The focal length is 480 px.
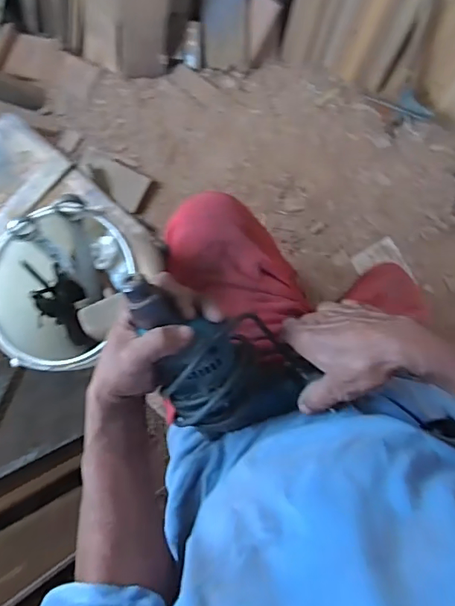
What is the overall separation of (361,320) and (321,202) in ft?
3.00

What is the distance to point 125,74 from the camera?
126.9cm

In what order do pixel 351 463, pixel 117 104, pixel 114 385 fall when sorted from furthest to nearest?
pixel 117 104 → pixel 114 385 → pixel 351 463

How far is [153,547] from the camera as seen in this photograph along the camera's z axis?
1.534ft

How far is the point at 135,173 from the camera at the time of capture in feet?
4.30

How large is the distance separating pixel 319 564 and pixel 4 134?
0.73 m

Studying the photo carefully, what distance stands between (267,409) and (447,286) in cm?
96.3

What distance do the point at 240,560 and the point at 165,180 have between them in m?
1.11

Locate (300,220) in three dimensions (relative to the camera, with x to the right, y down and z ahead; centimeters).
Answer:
(20.3, -23.4, 129.1)

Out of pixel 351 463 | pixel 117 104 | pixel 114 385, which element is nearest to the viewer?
pixel 351 463

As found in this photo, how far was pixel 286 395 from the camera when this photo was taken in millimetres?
510

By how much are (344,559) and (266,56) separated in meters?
1.29

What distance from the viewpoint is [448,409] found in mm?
538

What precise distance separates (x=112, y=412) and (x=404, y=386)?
309mm

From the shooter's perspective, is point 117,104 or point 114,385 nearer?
point 114,385

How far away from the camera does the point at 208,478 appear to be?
20.22 inches

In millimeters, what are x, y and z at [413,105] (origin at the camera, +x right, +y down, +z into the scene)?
(491, -524, 1193)

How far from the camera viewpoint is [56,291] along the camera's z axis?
65.9 centimetres

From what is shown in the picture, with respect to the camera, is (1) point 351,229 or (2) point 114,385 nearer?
(2) point 114,385

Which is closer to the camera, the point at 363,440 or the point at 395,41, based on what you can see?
the point at 363,440

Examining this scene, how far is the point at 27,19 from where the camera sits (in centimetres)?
130.9

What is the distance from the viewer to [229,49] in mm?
1254

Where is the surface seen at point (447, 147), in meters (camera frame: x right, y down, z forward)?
(0.612, -0.437, 1.267)
